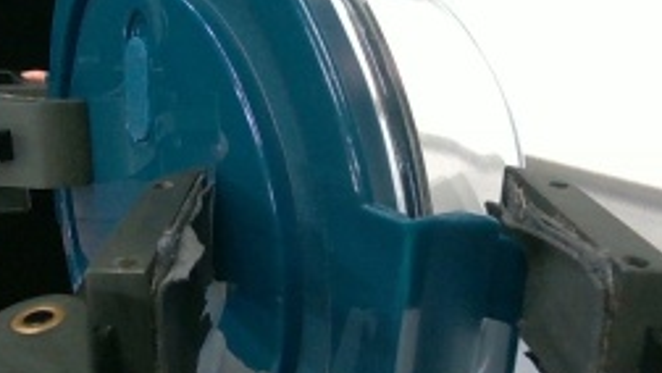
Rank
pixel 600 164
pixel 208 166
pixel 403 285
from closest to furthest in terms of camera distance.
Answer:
pixel 403 285, pixel 208 166, pixel 600 164

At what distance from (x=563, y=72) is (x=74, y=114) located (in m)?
0.401

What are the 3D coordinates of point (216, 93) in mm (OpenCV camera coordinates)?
(-19, -15, 93)

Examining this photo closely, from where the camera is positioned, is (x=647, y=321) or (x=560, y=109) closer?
(x=647, y=321)

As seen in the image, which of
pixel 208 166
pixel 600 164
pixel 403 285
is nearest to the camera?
pixel 403 285

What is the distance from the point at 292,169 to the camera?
81 millimetres

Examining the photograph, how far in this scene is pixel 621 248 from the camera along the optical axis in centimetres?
7.0

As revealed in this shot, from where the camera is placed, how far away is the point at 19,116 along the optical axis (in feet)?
0.472

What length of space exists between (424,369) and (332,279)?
0.016 metres

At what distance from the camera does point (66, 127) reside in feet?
0.498

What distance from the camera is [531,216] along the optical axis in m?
0.084

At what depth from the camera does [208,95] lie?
0.095 meters

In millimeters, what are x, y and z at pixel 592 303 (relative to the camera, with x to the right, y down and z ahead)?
(31, 14, 70)

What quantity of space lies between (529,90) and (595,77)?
0.048m

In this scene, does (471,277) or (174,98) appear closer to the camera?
(471,277)

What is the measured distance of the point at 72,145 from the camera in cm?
15.5

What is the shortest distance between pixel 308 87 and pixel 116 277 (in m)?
0.035

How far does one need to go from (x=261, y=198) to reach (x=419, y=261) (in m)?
0.028

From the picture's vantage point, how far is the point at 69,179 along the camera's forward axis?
6.13 inches

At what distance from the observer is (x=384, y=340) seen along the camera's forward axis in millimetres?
71

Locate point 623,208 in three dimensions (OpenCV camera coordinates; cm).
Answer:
(18.9, 1.4, 37.7)

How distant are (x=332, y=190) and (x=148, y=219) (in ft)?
0.080

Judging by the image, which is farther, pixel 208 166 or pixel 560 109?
pixel 560 109
